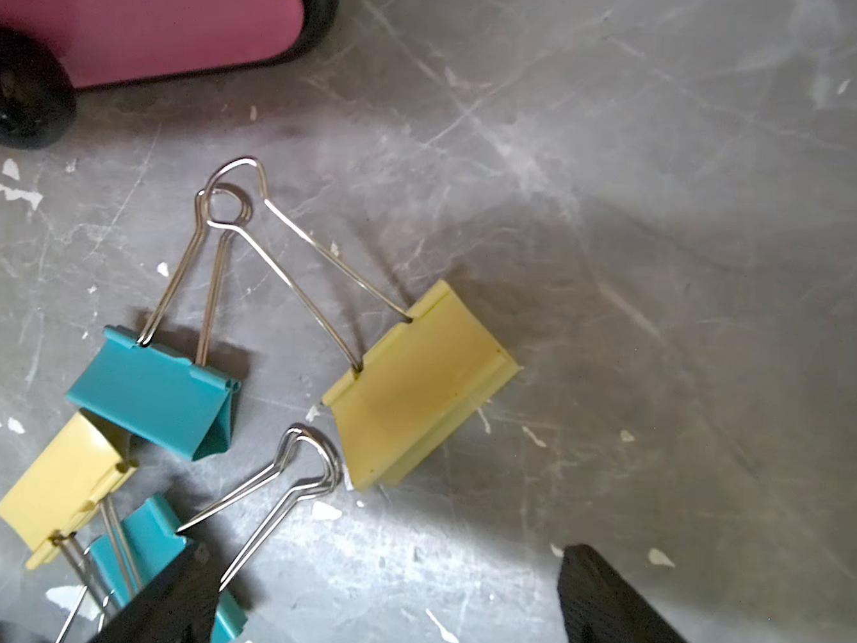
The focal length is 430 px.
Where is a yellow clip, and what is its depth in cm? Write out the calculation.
Location: (79, 469)
Endpoints: (34, 461), (93, 515)
Size in the image = √((93 − 34)² + (515 − 461)²) = 80 px
True size ≈ 2.7 cm
Distance = focal length × true size / size in the image = 430 × 2.7 / 80 = 14.5 cm
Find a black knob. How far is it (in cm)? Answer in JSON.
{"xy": [6, 84], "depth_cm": 11.7}
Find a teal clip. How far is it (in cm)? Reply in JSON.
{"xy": [156, 392], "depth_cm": 14.0}
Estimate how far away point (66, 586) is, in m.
0.169
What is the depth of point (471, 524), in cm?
13.0
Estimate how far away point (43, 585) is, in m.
0.172
